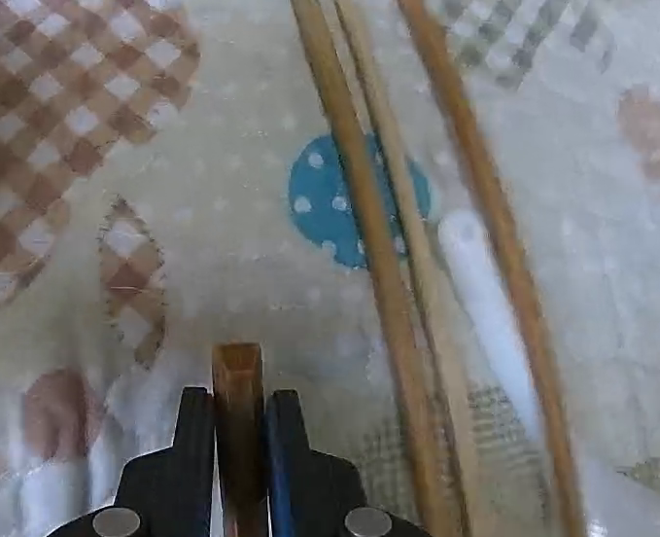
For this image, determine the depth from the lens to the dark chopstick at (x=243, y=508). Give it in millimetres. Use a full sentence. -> The dark chopstick at (x=243, y=508) has a depth from the camera of 117mm.
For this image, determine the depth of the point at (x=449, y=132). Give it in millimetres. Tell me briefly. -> The point at (x=449, y=132) is at a depth of 183mm.
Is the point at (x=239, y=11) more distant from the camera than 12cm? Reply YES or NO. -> YES
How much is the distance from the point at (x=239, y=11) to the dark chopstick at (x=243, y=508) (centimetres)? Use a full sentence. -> The 3D distance between the point at (x=239, y=11) and the dark chopstick at (x=243, y=508) comes to 14.7cm.
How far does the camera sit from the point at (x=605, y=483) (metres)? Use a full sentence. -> The estimated depth of the point at (x=605, y=483) from the camera is 0.157m.
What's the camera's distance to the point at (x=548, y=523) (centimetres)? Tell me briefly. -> The depth of the point at (x=548, y=523) is 14.8cm.
